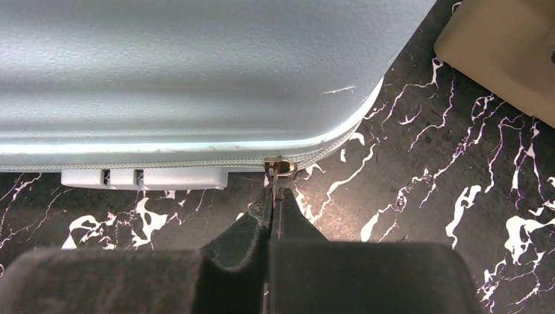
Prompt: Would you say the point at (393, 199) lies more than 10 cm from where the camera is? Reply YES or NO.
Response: YES

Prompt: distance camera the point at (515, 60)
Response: 22.9 cm

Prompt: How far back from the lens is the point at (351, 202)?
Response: 26.6 cm

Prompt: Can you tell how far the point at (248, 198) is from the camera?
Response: 26.5 cm

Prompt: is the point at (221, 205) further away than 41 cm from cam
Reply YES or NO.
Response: NO

